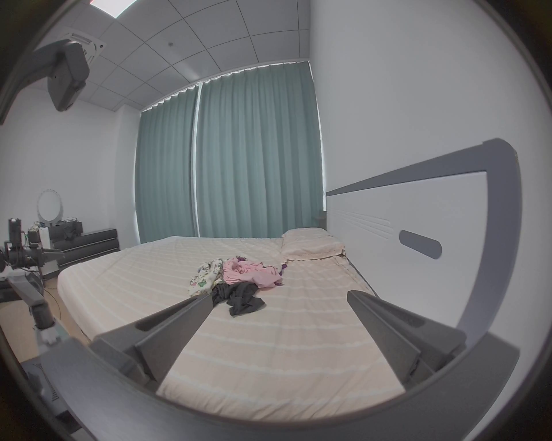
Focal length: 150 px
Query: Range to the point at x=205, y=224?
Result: In camera coordinates, the point at x=205, y=224 has a depth of 2.07 m.
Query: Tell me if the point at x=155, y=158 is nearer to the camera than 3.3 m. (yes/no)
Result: Yes.
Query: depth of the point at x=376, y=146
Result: The distance from the camera to the point at x=376, y=146 comes out to 0.45 m.
